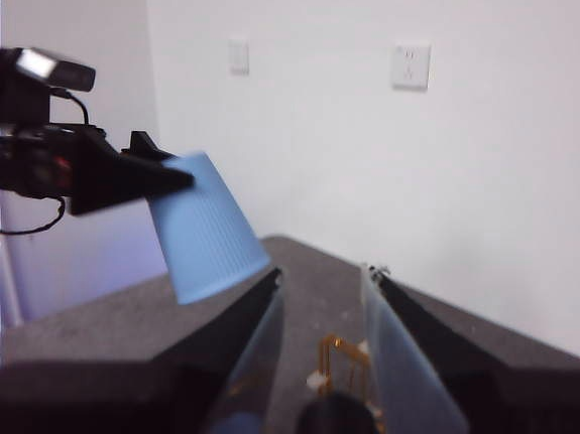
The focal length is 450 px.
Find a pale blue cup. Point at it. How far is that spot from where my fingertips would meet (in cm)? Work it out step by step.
Where the fingertips would meet: at (330, 278), depth: about 13.4 cm
Pale blue cup: at (212, 248), depth: about 31.2 cm
Forward = object depth - fingertip depth = 31.2 - 13.4 = 17.8 cm
Right of the fingertips: about -8.1 cm
Down from the fingertips: about 1.4 cm
Straight-line distance = sqrt(forward^2 + right^2 + down^2) = sqrt(17.8^2 + (-8.1)^2 + 1.4^2) = 19.6 cm
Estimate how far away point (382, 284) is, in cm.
11.8
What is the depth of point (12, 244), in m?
1.37
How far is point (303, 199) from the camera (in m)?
1.20
